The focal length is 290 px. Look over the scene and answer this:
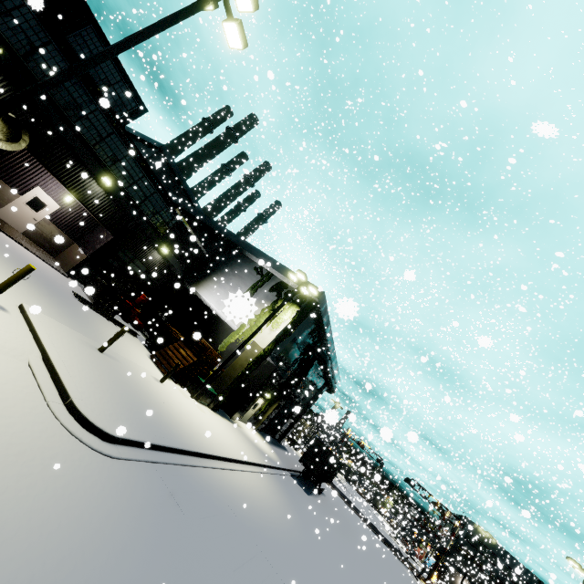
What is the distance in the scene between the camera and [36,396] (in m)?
6.26

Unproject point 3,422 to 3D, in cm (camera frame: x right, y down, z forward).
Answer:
(-493, 224, 498)

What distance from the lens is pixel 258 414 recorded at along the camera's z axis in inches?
1021

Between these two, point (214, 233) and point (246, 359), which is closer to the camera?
point (246, 359)

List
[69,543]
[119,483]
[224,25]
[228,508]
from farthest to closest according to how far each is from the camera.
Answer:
1. [228,508]
2. [224,25]
3. [119,483]
4. [69,543]

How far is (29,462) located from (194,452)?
6269 mm

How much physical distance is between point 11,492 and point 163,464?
4.71 metres

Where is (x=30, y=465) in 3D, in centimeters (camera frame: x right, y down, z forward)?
(-423, 281, 473)

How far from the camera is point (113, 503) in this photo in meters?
5.53

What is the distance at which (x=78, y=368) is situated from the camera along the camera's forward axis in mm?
8289

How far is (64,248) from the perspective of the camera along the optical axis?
1834cm

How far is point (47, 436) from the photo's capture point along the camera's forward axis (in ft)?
18.3

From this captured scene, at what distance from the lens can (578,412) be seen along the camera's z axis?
5164mm

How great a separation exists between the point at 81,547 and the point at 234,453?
35.8 ft

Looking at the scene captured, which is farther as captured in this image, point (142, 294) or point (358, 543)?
point (358, 543)

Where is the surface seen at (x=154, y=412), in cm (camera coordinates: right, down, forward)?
(-479, 422, 1019)

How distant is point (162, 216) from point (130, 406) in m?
14.6

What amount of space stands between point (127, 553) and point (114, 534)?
376mm

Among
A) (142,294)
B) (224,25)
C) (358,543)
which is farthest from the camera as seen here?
(358,543)

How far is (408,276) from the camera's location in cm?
321

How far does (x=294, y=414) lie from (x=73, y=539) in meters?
32.6

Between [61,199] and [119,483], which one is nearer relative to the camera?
[119,483]

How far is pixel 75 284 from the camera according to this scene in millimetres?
5957
